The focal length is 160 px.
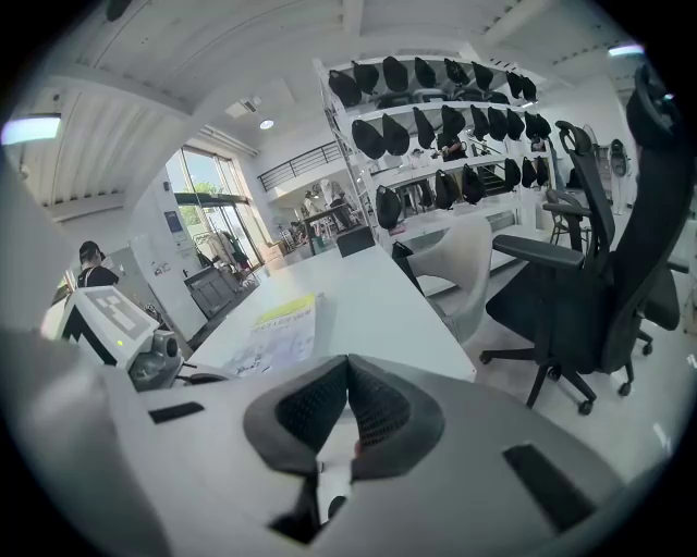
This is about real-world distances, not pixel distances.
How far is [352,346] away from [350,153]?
157.0 cm

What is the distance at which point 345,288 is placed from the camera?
0.38 metres

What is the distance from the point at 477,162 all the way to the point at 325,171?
5.62 metres

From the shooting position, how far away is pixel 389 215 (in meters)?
0.88

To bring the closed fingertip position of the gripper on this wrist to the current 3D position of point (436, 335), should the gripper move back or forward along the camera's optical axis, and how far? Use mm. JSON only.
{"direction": "forward", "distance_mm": 66}

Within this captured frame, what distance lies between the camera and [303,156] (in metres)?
5.03

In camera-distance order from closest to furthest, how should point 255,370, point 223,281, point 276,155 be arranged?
1. point 255,370
2. point 223,281
3. point 276,155

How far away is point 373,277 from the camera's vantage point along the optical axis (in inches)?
14.75

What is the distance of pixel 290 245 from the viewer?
17.900 feet

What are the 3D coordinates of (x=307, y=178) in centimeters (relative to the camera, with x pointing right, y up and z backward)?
(-143.3, 349.1, -533.4)

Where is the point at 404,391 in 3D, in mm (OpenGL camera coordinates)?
(25, -51, -62)

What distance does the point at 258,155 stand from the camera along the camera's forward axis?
193.33 inches

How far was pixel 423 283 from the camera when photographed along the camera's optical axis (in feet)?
4.02

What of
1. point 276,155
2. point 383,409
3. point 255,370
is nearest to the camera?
point 383,409

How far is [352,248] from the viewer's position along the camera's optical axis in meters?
0.61

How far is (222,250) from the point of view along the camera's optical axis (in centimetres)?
312.2

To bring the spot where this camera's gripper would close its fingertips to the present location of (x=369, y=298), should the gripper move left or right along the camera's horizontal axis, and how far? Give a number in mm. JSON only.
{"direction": "right", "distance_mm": 48}

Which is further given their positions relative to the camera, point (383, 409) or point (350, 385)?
point (350, 385)

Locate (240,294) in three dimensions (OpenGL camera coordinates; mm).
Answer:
(-2103, -364, -2880)

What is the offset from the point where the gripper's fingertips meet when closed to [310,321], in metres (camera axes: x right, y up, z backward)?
(-0.055, -0.025, -0.163)

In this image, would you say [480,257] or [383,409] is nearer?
[383,409]

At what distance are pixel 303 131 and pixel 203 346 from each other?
273.26 inches

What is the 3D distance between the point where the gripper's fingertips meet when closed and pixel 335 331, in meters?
0.15

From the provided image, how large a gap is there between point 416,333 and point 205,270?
340.0cm

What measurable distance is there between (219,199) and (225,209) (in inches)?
14.70

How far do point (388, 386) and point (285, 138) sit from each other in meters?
7.20
